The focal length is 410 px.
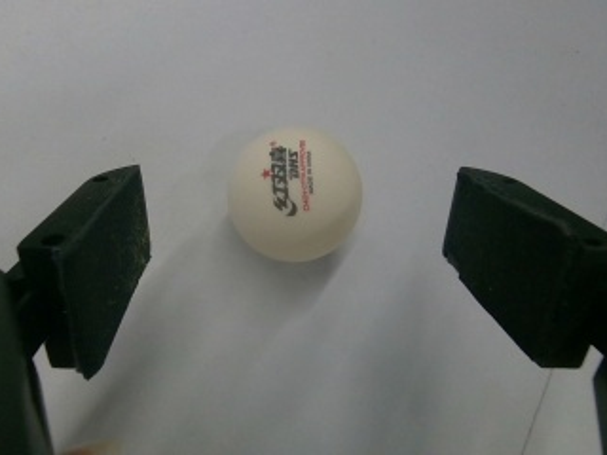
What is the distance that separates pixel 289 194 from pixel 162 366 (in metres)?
0.06

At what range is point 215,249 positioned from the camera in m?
0.13

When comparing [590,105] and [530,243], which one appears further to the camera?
[590,105]

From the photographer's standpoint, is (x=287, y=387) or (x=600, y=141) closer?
(x=287, y=387)

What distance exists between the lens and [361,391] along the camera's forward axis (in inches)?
4.85

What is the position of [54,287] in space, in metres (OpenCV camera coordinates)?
(-0.043, 0.010, 0.067)

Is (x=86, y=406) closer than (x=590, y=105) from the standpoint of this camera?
Yes

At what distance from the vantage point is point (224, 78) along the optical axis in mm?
162

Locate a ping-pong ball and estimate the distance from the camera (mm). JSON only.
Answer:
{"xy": [294, 194], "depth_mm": 104}

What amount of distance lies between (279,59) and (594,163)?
149 mm

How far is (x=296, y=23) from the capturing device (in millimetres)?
188

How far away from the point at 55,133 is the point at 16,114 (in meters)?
0.02

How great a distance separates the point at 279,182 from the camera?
0.341 ft

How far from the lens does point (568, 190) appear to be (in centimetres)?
18.3

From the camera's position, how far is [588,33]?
24.4cm

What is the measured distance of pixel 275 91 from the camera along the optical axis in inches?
6.53

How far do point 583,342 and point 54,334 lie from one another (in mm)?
99

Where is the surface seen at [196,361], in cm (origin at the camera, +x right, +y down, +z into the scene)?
(-3.1, 3.8, 11.4)
